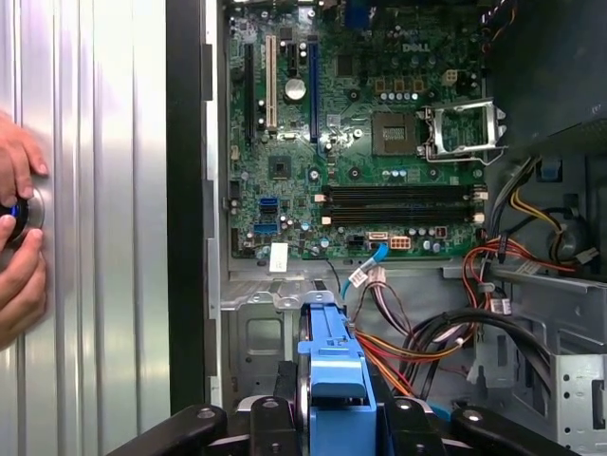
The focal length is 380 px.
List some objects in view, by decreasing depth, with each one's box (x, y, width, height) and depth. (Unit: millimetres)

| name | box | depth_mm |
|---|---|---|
| green motherboard | [228, 1, 256, 258] | 357 |
| black cable bundle | [399, 309, 152, 91] | 259 |

